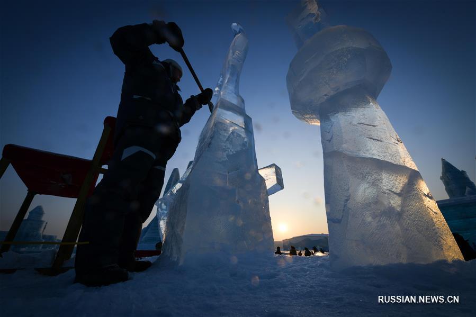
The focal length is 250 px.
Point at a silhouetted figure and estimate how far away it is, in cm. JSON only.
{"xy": [136, 153], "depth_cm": 143.4}
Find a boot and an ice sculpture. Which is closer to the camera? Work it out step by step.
Boot: pixel (102, 276), depth ≈ 115.9 cm
Ice sculpture: pixel (222, 180), depth ≈ 199.2 cm
Compare the depths: 115.9 < 199.2
Answer: boot
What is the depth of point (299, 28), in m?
2.207
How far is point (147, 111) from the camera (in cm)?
153.7
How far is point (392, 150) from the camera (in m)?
1.463
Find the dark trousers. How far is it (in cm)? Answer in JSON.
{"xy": [123, 198], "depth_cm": 134.8}
